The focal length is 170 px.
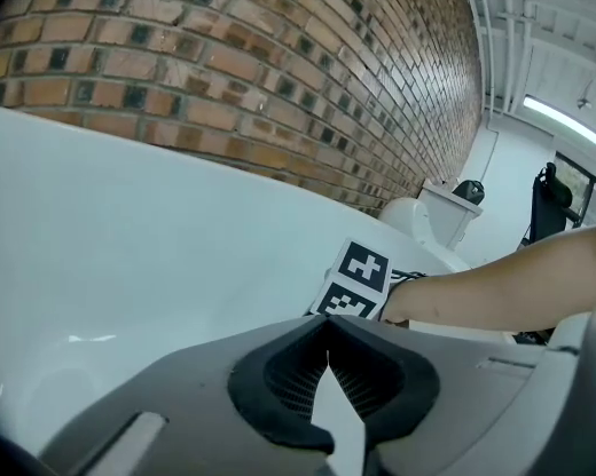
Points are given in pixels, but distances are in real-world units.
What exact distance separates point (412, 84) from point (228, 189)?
0.864 meters

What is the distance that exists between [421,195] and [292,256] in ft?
4.097

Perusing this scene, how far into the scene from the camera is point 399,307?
0.181 meters

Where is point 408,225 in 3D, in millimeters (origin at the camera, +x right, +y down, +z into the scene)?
(507, -49, 697)

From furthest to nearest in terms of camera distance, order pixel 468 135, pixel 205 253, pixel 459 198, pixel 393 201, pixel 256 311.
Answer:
pixel 468 135 > pixel 459 198 > pixel 393 201 > pixel 256 311 > pixel 205 253

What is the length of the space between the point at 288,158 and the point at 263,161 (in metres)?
0.074

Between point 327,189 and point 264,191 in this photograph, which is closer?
point 264,191

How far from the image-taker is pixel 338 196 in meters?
0.655

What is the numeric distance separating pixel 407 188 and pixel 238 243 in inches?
43.13

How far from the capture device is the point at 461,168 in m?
1.777

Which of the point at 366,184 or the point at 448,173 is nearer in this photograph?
the point at 366,184

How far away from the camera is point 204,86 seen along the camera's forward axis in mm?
250

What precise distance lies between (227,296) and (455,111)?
1879 mm

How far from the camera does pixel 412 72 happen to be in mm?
443

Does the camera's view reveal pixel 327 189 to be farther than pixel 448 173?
No

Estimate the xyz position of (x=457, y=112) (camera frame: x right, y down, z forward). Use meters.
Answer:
(1.322, -1.046, 0.861)

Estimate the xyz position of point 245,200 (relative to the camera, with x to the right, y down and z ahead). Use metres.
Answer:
(-0.121, -0.084, 0.387)

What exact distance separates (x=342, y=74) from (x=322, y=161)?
0.273 m

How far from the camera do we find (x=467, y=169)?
1.848 metres

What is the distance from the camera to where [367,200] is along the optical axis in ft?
2.588

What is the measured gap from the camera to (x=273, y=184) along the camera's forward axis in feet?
1.350

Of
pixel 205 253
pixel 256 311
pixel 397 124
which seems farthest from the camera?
pixel 397 124

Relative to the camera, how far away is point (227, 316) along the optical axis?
44.0cm
